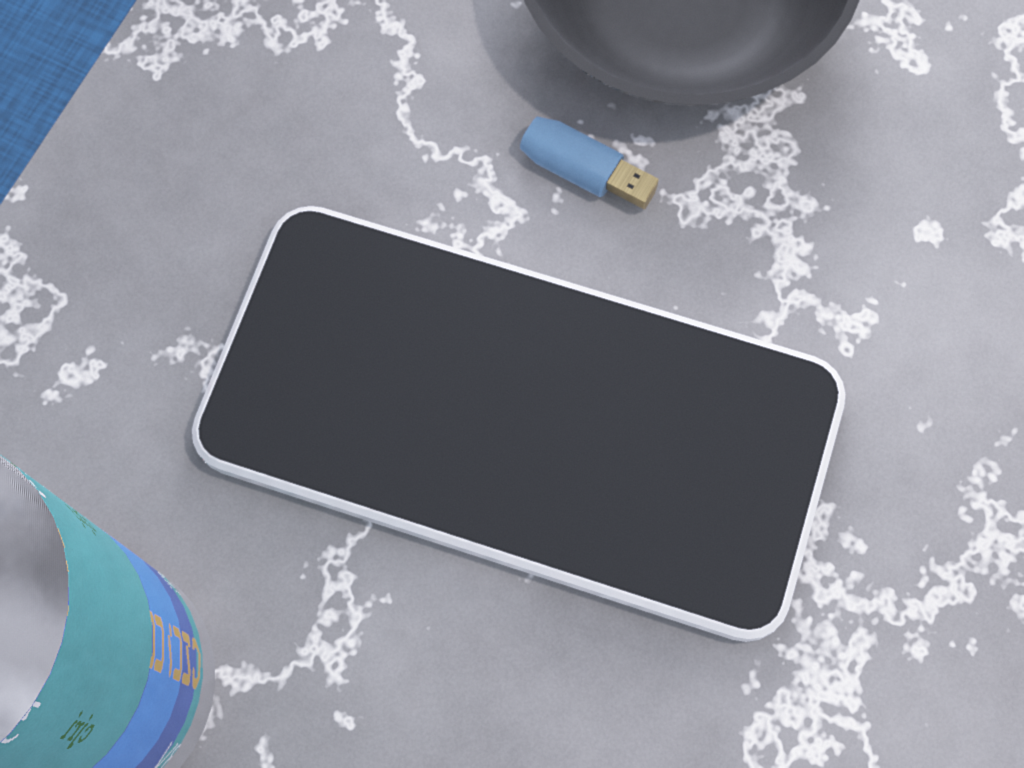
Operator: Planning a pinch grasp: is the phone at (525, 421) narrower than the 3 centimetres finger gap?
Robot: No.
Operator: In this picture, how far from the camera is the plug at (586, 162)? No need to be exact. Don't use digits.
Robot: Thirty-nine centimetres.
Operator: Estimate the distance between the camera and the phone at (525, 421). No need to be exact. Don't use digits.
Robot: Thirty-seven centimetres.
